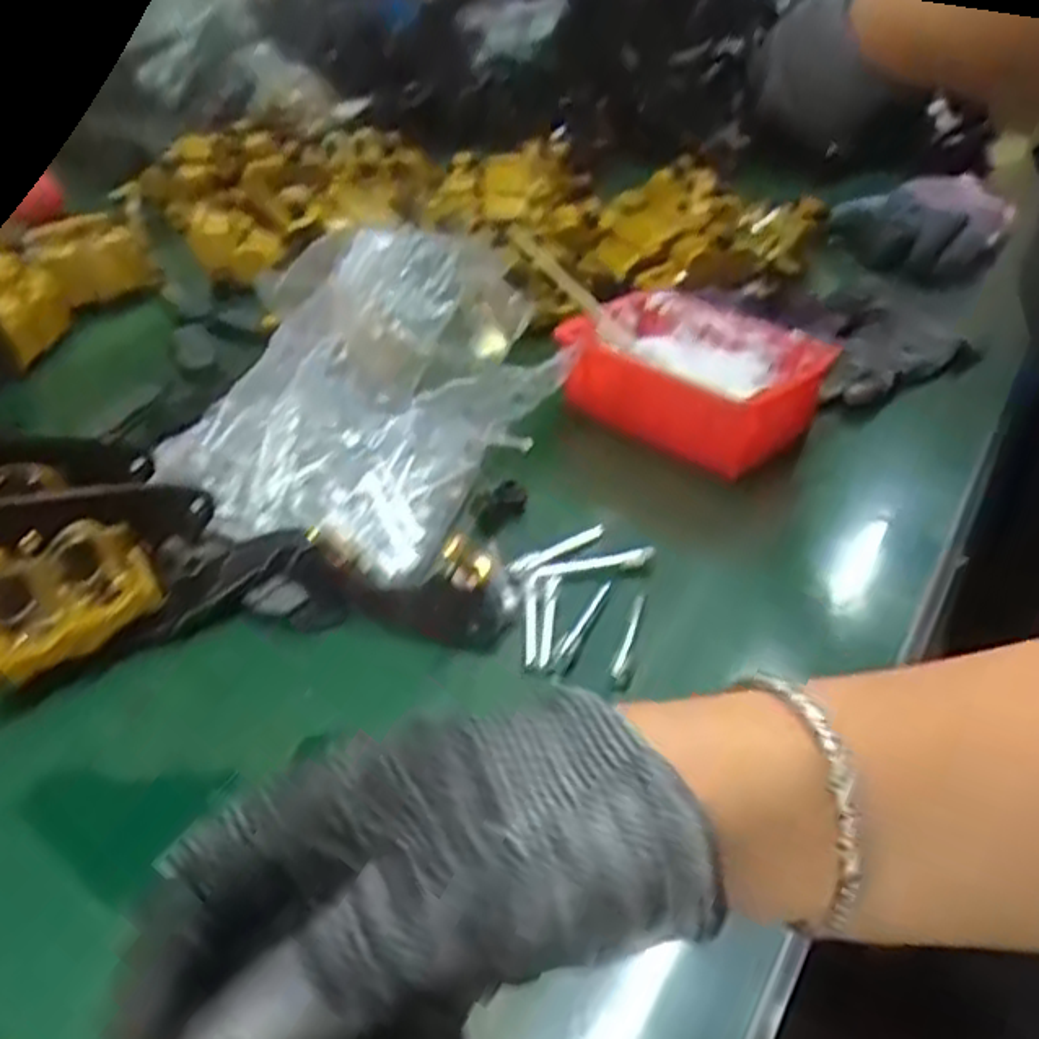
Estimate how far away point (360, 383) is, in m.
0.50
